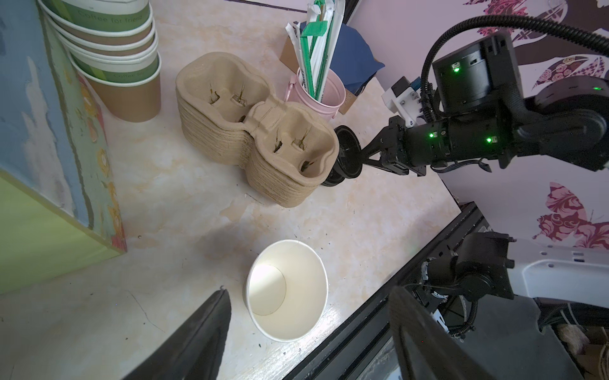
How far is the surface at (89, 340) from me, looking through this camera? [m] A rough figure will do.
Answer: 0.22 m.
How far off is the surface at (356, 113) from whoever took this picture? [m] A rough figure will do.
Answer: 0.56 m.
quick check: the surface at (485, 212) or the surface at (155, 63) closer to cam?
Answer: The surface at (155, 63).
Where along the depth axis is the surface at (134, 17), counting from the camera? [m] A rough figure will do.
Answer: 0.21 m.
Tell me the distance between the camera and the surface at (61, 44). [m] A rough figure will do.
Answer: 0.21 m.
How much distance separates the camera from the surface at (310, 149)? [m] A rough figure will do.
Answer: 0.32 m.
